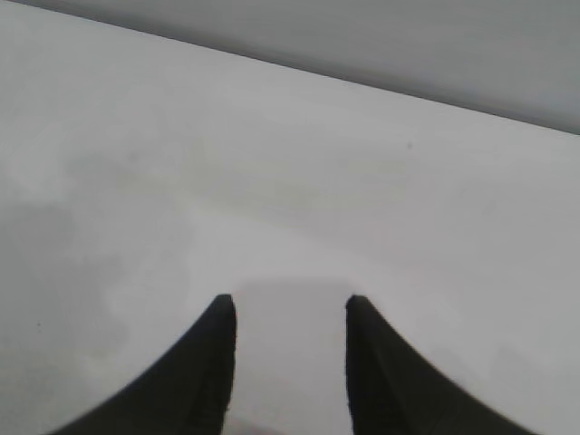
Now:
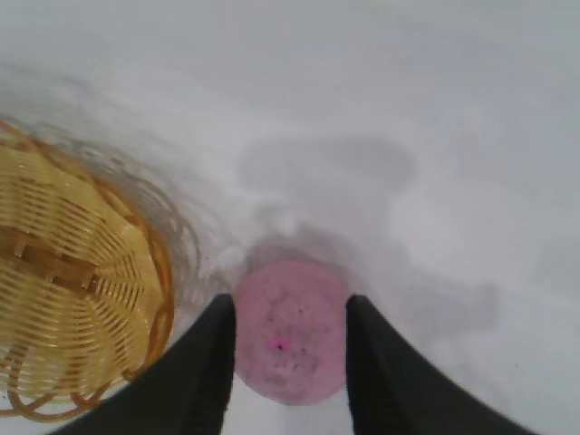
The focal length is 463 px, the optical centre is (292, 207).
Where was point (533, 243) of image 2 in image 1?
hidden
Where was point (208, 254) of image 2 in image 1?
out of view
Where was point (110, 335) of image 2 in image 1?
out of view
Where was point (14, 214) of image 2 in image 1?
out of view
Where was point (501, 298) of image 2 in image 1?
out of view
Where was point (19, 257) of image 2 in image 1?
out of view
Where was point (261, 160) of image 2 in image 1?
hidden
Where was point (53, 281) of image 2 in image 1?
out of view
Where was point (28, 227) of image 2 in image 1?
out of view
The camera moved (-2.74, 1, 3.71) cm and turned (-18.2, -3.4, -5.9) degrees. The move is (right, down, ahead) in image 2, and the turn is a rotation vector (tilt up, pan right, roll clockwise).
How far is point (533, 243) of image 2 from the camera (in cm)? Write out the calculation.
In image 1: hidden, so can't triangulate
Depth ≈ 20.7 cm
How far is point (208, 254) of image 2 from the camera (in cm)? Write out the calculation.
In image 1: out of view, so can't triangulate
Depth ≈ 21.9 cm
